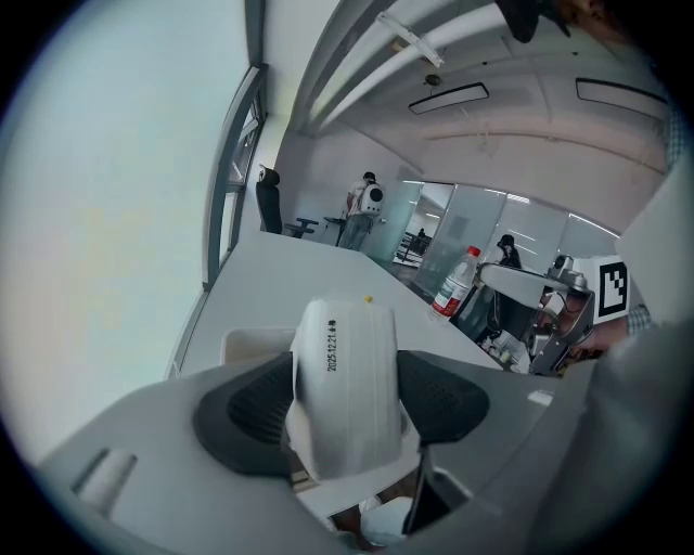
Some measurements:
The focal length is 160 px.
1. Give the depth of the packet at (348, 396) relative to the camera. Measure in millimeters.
approx. 72 mm
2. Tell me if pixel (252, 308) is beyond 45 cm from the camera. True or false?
false
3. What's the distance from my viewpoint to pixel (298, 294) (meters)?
approx. 0.337 m
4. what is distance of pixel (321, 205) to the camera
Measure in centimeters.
approx. 285.9 cm
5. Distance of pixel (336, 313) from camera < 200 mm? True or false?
true
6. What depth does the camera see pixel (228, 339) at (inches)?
approx. 4.6 in
